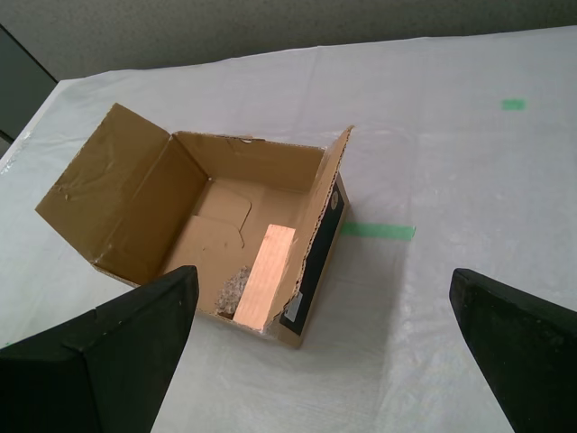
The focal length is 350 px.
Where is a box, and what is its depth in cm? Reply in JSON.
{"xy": [149, 202], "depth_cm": 45.6}
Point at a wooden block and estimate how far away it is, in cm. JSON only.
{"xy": [251, 315], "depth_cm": 38.0}
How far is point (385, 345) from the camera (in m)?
0.366
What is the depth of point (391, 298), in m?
0.389
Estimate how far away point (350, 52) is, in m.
0.611
